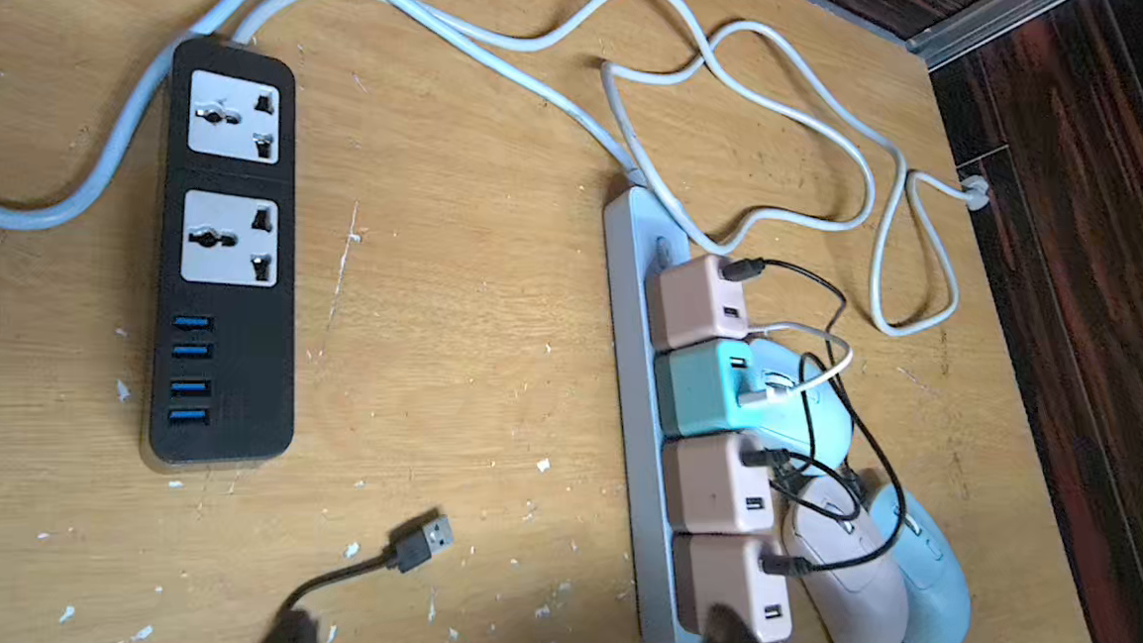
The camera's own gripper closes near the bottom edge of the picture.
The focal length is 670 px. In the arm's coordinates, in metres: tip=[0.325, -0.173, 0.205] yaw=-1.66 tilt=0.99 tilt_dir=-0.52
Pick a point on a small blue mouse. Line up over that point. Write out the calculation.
Small blue mouse: at (930, 569)
Spot straight below the gripper: (214, 593)
Offset right in the picture: about 0.415 m
Offset up in the picture: about 0.003 m
Picture right, in the arm's axes = (cos(yaw), sin(yaw)) = (cos(-1.66), sin(-1.66)) = (-0.089, -0.996)
Picture up, in the arm's axes = (-sin(yaw), cos(yaw)) = (0.996, -0.089)
Move = offset right * picture right + offset up * picture up = 0.415 * (-0.089, -0.996) + 0.003 * (0.996, -0.089) = (-0.034, -0.414) m
New position = tip + move = (0.325, -0.173) + (-0.034, -0.414) = (0.291, -0.587) m
Length of the move = sqrt((-0.034)^2 + (-0.414)^2) = 0.415 m
Lined up before moving (within 0.02 m)? 0.415 >= 0.02, so no
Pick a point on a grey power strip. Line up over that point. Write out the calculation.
Grey power strip: at (646, 243)
Spot straight below the gripper: (214, 593)
Offset right in the picture: about 0.200 m
Offset up in the picture: about 0.163 m
Picture right, in the arm's axes = (cos(yaw), sin(yaw)) = (cos(-1.66), sin(-1.66)) = (-0.089, -0.996)
Picture up, in the arm's axes = (-sin(yaw), cos(yaw)) = (0.996, -0.089)
Move = offset right * picture right + offset up * picture up = 0.200 * (-0.089, -0.996) + 0.163 * (0.996, -0.089) = (0.145, -0.214) m
New position = tip + move = (0.325, -0.173) + (0.145, -0.214) = (0.470, -0.387) m
Length of the move = sqrt(0.145^2 + (-0.214)^2) = 0.258 m
Lined up before moving (within 0.02 m)? 0.258 >= 0.02, so no
